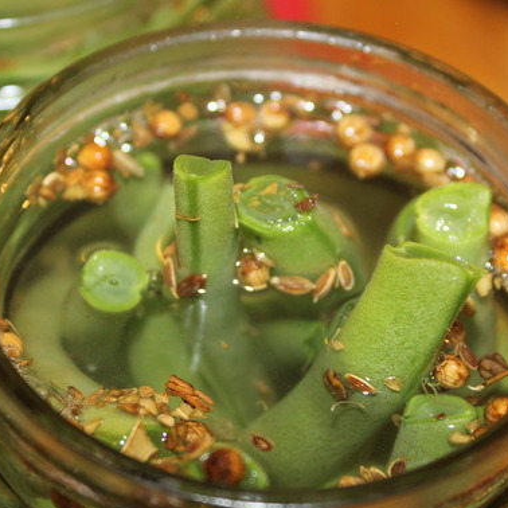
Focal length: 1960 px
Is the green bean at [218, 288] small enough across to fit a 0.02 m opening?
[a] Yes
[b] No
a
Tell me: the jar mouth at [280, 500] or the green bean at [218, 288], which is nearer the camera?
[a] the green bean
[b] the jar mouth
b
